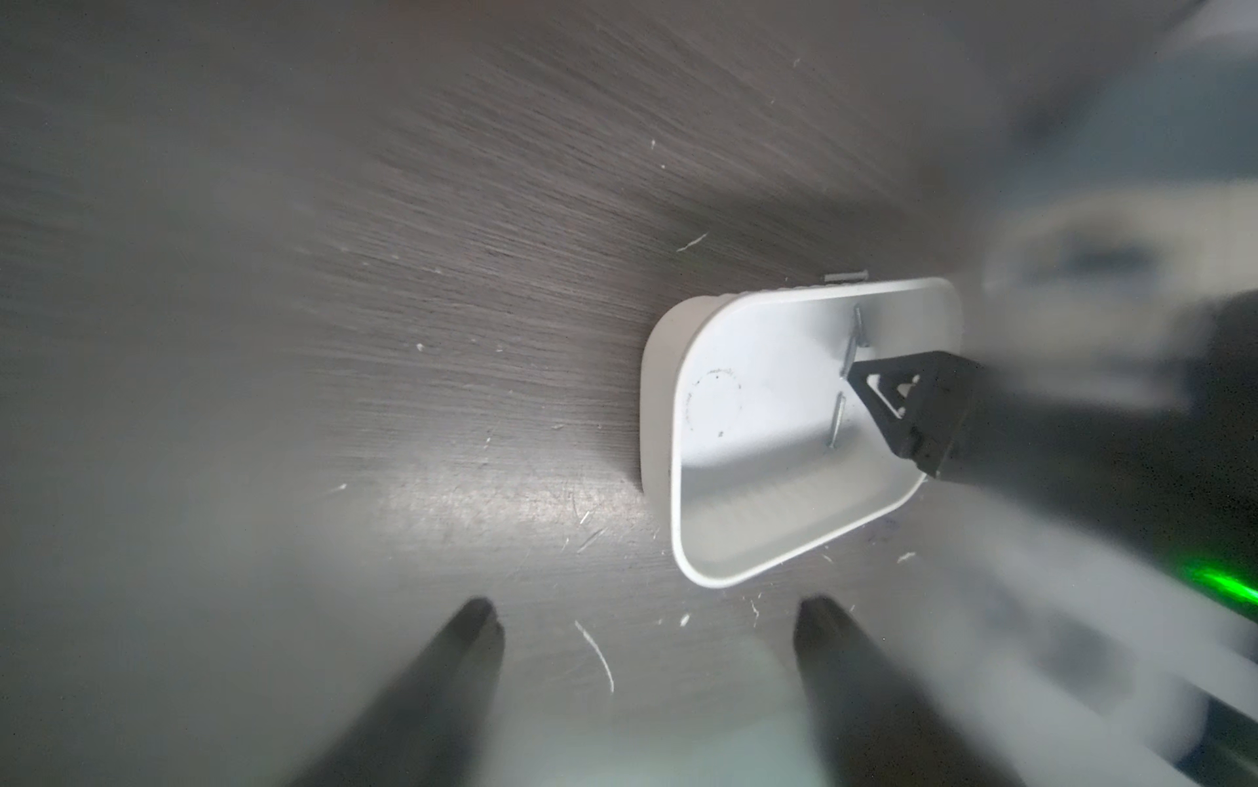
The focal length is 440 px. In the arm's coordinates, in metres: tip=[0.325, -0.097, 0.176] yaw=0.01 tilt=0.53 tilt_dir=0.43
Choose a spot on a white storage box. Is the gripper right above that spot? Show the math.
White storage box: at (753, 493)
Where the gripper would land: (489, 412)
Offset right in the image ≈ 0.176 m
Offset up in the image ≈ -0.082 m
Image right, in the arm's axes = (cos(yaw), sin(yaw)) = (cos(0.01), sin(0.01)) = (1.000, 0.010)
Image up, in the arm's axes = (-sin(yaw), cos(yaw)) = (-0.010, 1.000)
Move = offset right * image right + offset up * image up = 0.176 * (1.000, 0.010) + (-0.082) * (-0.010, 1.000) = (0.177, -0.080) m
Target = tip + move = (0.325, -0.097) + (0.177, -0.080) = (0.502, -0.177) m
Length of the move = sqrt(0.177^2 + (-0.080)^2) = 0.194 m
Lined up (within 0.02 m)? 0.194 >= 0.02, so no
